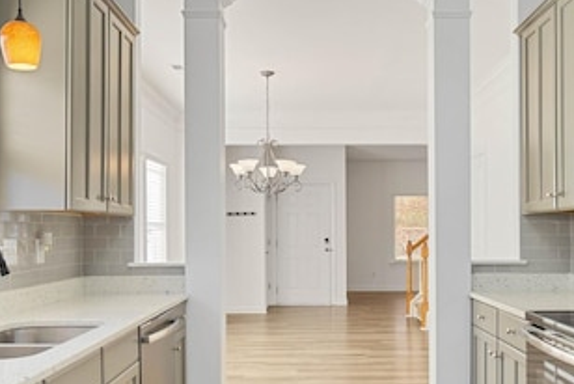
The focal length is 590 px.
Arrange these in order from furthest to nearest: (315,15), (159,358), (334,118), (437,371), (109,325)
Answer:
(334,118) > (315,15) > (437,371) > (159,358) > (109,325)

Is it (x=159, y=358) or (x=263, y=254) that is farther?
(x=263, y=254)

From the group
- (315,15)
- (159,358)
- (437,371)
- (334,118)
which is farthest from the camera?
(334,118)

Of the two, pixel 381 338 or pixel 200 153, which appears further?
pixel 381 338

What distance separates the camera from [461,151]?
3532mm

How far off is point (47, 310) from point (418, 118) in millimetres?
6416

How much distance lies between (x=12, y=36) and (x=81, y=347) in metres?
1.25

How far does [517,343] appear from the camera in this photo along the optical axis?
261cm

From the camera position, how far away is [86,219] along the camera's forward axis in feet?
11.6

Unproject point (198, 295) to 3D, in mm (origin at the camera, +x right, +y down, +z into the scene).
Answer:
(-514, 613, 3448)

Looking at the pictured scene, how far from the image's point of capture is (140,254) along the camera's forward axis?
3.86 meters

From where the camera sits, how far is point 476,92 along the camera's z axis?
6886 millimetres

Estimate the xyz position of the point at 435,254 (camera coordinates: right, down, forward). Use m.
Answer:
(0.88, 0.38, 3.46)

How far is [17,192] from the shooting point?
2694 millimetres

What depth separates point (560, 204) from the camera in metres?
3.00

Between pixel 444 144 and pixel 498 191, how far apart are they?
2631 millimetres

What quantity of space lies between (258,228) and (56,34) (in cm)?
655

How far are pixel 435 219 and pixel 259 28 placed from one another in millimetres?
2183

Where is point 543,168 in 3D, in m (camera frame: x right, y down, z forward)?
(1.43, -0.12, 3.25)

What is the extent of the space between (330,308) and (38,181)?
709 cm

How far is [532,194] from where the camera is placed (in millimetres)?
3404

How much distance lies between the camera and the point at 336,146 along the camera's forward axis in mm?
9127

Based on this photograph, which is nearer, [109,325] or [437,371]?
[109,325]
